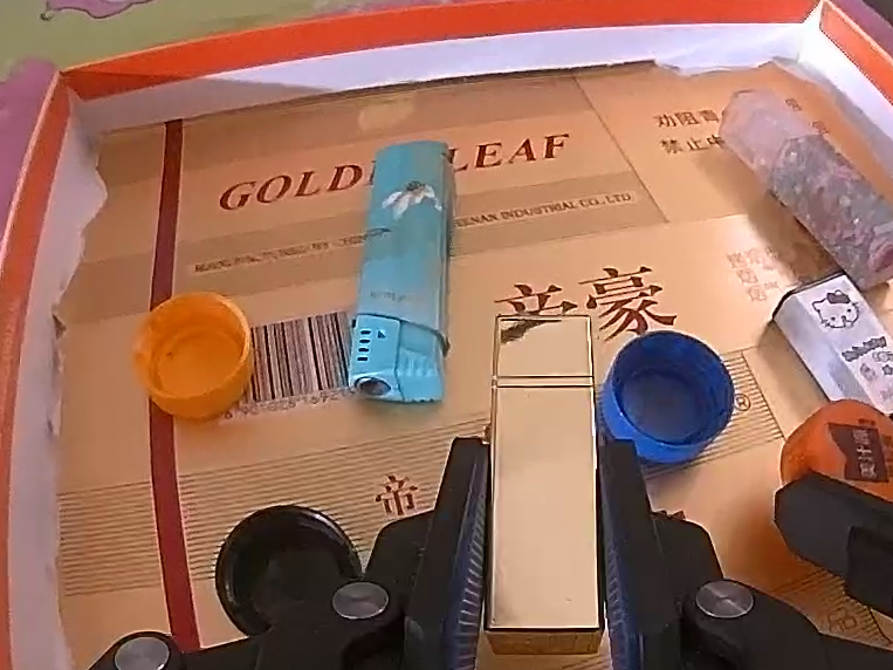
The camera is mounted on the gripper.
If an object sitting exactly at the photo's centre swapped places with the blue cap at (x=668, y=392), which way would that object move, left or right?
Answer: right
Cropping away the upper part of the picture bit by bit, which of the teal lighter at (x=396, y=346) or the gold lighter at (x=545, y=514) is the last to remain?
Answer: the gold lighter
Suppose a haze effect is added that grows stronger toward the bottom of the picture; which of the teal lighter at (x=396, y=346) or the gold lighter at (x=545, y=514) looks hazier?
Answer: the gold lighter
As a shutter curtain closes across the frame starting from the left, which is hidden last, the gold lighter at (x=545, y=514) or the teal lighter at (x=396, y=346)?
Answer: the gold lighter
